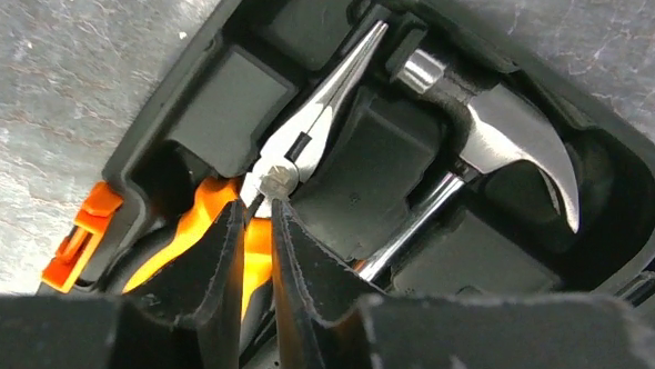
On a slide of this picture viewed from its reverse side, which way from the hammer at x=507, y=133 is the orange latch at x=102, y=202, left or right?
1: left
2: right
2
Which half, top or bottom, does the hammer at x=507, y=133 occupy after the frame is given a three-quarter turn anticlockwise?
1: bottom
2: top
1
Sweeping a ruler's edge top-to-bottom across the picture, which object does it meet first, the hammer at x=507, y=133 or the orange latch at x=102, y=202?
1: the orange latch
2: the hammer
2
